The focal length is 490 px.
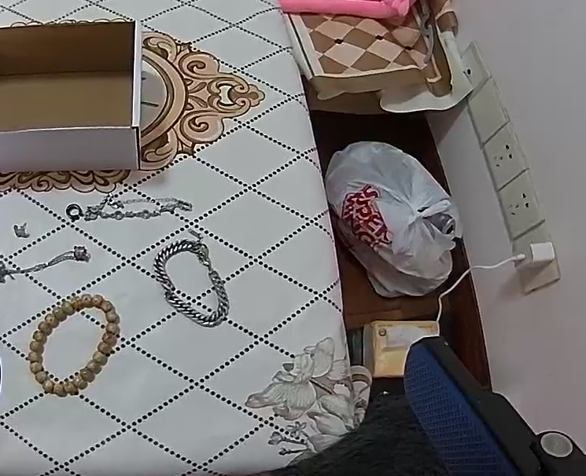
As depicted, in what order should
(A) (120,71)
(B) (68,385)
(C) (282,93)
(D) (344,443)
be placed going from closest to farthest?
(B) (68,385)
(D) (344,443)
(A) (120,71)
(C) (282,93)

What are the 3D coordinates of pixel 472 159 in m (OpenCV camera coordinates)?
(0.342, -0.141, 0.865)

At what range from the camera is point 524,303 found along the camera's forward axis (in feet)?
2.48

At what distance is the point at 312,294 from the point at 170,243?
12.9cm

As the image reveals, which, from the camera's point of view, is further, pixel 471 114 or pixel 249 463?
pixel 471 114

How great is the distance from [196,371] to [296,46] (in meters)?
0.64

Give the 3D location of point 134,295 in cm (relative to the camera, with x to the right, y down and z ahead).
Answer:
(-12.7, 4.8, 37.7)

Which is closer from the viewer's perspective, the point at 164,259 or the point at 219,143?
the point at 164,259

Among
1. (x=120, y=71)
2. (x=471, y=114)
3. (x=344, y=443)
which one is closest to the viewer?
(x=344, y=443)

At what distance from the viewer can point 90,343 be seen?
0.35 meters

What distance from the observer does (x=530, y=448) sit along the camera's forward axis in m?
0.08

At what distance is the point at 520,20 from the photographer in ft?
2.22

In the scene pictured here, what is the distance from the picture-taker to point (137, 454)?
33.5 centimetres

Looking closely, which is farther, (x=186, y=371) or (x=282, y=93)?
(x=282, y=93)

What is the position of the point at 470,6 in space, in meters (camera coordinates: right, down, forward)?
(0.349, -0.415, 0.790)

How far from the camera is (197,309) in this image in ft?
1.27

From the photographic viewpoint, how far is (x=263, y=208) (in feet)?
1.42

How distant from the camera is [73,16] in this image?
45.9cm

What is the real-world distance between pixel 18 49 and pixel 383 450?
1.571 feet

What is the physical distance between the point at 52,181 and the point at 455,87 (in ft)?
2.37

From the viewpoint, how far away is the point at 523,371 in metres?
0.75

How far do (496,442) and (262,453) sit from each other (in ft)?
1.04

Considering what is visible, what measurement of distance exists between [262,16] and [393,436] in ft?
1.50
